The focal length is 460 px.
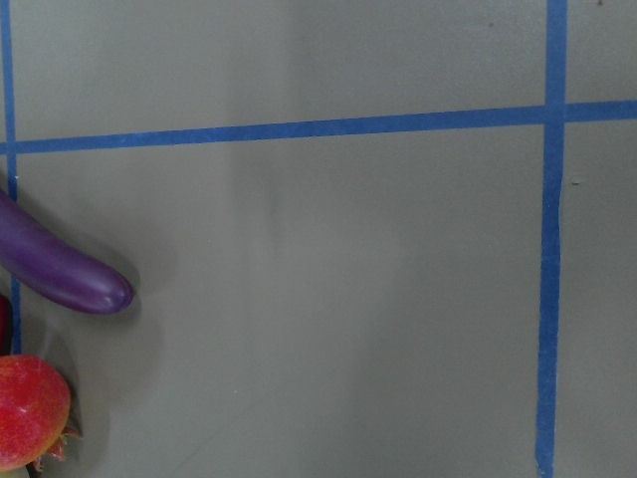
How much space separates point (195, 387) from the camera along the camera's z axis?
0.328 meters

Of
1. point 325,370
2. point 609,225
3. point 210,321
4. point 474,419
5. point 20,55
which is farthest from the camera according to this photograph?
point 20,55

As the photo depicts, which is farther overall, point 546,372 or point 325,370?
point 325,370

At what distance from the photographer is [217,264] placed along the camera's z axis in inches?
12.52

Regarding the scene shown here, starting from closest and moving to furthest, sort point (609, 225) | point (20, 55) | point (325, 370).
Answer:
point (609, 225) → point (325, 370) → point (20, 55)

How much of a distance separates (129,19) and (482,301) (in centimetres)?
30.8

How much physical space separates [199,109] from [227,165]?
0.045 m

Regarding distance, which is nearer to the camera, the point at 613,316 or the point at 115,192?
the point at 613,316

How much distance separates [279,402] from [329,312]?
73mm

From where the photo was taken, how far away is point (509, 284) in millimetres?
263

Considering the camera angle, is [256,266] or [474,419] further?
[256,266]

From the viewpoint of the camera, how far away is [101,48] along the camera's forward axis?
33.8 centimetres

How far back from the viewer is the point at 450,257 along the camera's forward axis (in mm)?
272

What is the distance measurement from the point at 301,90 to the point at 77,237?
207 millimetres

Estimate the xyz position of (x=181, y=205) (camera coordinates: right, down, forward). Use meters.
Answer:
(-0.097, -0.022, 0.324)

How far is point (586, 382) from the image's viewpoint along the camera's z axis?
0.833 feet

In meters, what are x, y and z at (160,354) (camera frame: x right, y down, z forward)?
(-0.116, 0.085, 0.336)

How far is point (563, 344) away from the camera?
0.256 metres

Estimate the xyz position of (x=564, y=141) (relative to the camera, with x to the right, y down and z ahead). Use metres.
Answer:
(0.135, -0.052, 0.251)

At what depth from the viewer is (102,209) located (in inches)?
13.58

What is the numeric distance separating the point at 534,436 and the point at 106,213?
0.323 metres

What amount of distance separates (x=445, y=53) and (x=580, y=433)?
0.229 meters

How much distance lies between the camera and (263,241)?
0.307m
